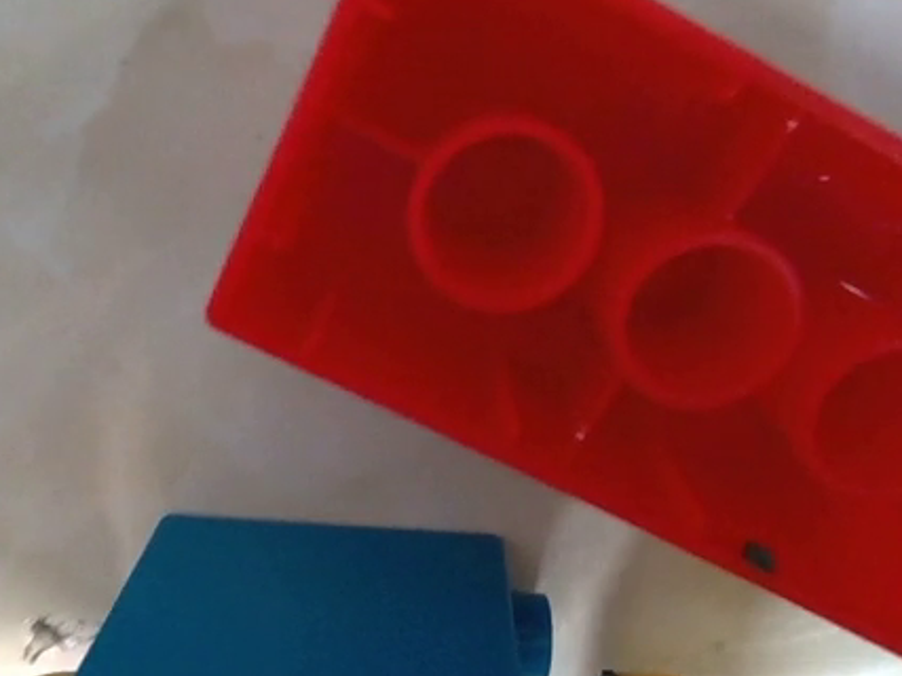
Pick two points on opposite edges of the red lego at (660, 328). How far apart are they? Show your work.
Physical size ~ 3.1 cm
Edge pixels: (581, 495), (782, 74)
Apparent size = sqrt((782 - 581)**2 + (495 - 74)**2) = 467 px
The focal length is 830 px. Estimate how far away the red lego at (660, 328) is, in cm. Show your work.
Depth = focal length * physical size / apparent size = 830 * 3.1 / 467 = 5.5 cm
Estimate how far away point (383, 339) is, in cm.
6.0
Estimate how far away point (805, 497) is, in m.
0.063
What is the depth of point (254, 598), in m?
0.081
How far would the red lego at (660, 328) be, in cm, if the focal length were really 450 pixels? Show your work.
Depth = focal length * physical size / apparent size = 450 * 3.1 / 467 = 3.0 cm
